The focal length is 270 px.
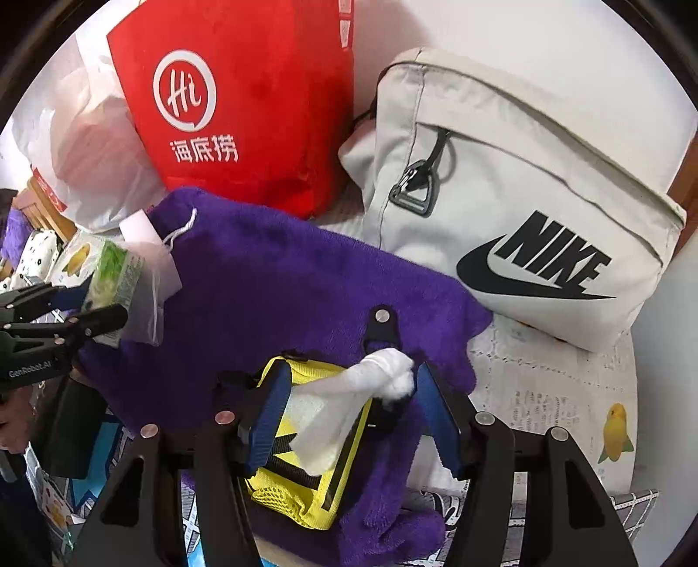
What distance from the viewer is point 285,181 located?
21.3 cm

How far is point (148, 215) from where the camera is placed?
0.759 feet

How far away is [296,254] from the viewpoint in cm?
22.6

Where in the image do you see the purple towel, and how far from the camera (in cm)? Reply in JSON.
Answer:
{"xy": [279, 296], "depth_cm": 21.5}

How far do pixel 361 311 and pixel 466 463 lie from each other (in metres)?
0.15

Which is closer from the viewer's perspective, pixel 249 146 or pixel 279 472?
pixel 279 472

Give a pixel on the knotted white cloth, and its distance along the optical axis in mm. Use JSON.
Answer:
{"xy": [380, 380], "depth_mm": 143}

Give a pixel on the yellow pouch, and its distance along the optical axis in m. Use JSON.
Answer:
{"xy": [306, 480], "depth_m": 0.127}

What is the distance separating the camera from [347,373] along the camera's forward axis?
0.14m

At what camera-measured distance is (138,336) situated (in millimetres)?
160

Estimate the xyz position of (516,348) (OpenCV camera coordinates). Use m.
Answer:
(0.138, 0.044, 0.196)

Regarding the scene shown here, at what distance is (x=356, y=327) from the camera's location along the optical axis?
202 mm

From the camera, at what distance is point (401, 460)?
0.13 m

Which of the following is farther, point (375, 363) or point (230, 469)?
point (375, 363)

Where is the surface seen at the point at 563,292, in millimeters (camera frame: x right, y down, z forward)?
(156, -3, 157)

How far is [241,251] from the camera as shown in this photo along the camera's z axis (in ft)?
0.78

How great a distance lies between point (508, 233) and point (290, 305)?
0.558ft

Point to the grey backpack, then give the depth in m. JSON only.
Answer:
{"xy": [515, 205], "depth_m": 0.143}

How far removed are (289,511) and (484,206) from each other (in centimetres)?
21.8

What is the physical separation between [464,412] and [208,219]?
10.94 inches

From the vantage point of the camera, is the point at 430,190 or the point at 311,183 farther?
the point at 311,183
